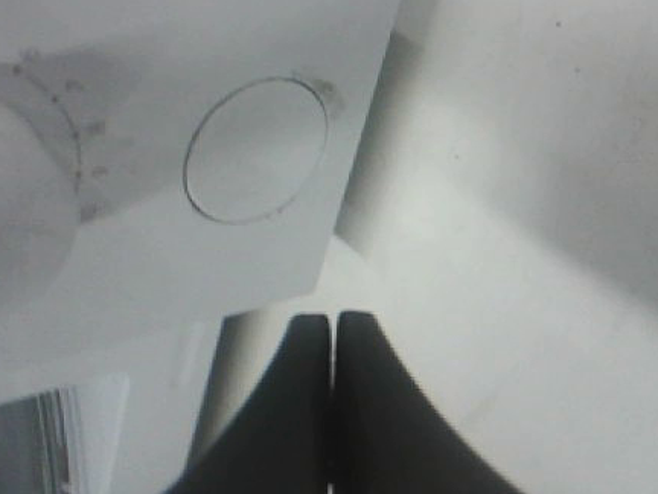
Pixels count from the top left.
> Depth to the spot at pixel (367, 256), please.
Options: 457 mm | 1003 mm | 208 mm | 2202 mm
208 mm
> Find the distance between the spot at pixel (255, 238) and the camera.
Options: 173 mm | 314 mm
173 mm
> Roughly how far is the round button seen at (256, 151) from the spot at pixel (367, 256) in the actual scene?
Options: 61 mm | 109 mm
61 mm
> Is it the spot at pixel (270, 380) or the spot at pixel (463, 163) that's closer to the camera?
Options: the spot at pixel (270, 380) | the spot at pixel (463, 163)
the spot at pixel (270, 380)
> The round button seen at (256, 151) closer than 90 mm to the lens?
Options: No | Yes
No
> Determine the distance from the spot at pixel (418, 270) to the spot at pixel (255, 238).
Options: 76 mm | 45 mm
45 mm
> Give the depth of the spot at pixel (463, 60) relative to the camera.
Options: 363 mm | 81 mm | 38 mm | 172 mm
172 mm
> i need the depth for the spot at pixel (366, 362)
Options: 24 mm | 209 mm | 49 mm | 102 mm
102 mm
